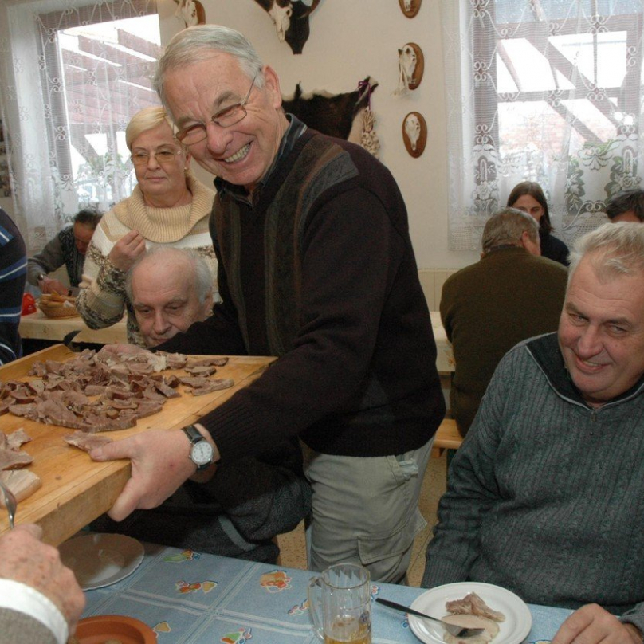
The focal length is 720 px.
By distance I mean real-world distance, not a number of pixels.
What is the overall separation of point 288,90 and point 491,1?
147 centimetres

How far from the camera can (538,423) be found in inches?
58.5

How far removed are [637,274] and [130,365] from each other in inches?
41.9

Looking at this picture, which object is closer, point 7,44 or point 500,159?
point 500,159

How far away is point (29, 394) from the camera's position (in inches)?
56.9

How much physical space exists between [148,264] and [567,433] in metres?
1.31

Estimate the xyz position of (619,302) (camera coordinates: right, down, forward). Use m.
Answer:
(0.58, -0.04, 1.39)

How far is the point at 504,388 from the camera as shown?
155cm

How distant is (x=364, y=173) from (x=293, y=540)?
240 cm

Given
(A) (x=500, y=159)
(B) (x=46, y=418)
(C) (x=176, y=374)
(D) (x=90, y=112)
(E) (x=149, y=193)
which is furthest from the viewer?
(D) (x=90, y=112)

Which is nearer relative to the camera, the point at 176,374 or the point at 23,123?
the point at 176,374

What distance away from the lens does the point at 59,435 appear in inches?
48.5

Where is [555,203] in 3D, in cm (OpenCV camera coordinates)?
(146, -74, 448)

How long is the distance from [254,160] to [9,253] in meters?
0.93

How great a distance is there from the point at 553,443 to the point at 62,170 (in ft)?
17.3

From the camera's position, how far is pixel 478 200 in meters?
4.61

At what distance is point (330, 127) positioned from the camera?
4.98 m

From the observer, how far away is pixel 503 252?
9.93ft

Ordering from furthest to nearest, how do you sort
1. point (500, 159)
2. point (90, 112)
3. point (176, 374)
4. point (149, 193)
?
point (90, 112)
point (500, 159)
point (149, 193)
point (176, 374)

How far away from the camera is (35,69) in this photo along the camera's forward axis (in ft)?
18.9

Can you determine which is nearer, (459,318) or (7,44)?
(459,318)

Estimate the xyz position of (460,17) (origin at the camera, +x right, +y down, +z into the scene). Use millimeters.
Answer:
(858, -1891, 4445)

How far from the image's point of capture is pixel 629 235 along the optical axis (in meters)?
1.41
